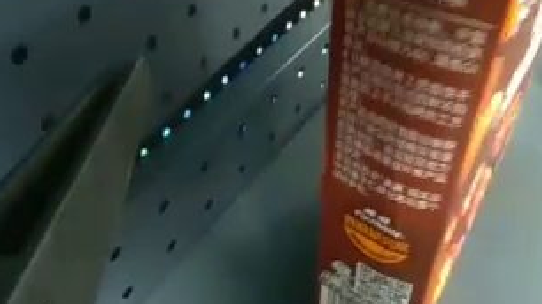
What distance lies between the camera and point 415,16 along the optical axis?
0.114 meters

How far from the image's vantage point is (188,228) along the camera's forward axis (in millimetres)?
251

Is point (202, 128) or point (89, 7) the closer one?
point (89, 7)

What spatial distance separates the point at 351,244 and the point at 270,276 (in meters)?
0.079

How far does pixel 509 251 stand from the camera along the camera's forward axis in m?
0.243

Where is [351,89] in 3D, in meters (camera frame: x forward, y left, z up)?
(0.136, -0.019, 0.015)

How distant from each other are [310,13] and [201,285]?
5.87 inches

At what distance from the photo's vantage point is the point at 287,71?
0.965 feet

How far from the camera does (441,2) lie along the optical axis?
10.8 centimetres

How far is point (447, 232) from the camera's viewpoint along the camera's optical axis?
15.0 centimetres

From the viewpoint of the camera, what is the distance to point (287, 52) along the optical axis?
0.954 ft

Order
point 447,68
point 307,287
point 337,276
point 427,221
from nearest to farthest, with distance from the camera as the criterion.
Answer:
point 447,68 → point 427,221 → point 337,276 → point 307,287

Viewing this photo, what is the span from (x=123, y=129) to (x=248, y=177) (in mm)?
165

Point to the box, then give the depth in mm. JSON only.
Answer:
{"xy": [450, 80], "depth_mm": 118}

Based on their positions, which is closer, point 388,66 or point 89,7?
point 388,66

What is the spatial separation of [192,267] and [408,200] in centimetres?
12.6

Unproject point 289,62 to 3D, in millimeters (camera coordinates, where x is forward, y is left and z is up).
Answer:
(294, -10, 46)

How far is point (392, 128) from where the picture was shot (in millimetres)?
136
